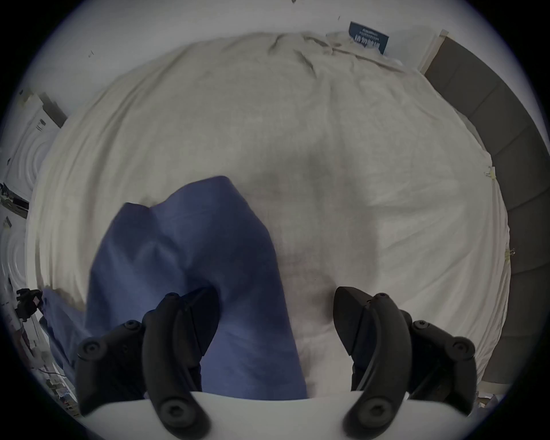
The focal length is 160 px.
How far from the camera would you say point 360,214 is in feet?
0.383

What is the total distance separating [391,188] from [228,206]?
14.2 centimetres

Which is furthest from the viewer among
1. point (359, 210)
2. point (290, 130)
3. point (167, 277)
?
point (290, 130)

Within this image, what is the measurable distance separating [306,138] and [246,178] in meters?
0.068

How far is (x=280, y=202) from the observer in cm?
11.8

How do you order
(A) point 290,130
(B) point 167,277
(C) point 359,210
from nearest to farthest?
1. (B) point 167,277
2. (C) point 359,210
3. (A) point 290,130

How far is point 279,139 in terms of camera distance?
0.136 metres

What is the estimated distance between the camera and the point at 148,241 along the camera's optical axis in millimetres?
98

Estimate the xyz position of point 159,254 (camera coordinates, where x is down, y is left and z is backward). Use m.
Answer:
(0.025, 0.083, -0.096)

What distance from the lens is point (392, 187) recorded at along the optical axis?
12.5 cm

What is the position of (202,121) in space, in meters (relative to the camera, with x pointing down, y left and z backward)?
(-0.106, 0.078, -0.143)

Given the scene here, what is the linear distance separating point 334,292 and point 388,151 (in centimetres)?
15.2

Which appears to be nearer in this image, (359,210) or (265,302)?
(265,302)

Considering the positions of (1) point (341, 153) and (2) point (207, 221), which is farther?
(1) point (341, 153)

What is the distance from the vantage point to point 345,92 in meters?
0.166

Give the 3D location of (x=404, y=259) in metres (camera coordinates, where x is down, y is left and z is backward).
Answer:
(0.033, -0.110, -0.107)

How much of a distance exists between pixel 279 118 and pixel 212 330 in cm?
19.3

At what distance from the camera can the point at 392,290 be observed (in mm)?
101

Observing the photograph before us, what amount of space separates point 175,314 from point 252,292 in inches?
1.92

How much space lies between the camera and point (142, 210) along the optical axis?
0.357 feet

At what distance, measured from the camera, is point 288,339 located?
8.9cm

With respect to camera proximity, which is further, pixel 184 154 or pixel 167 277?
pixel 184 154

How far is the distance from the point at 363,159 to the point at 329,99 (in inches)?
3.80
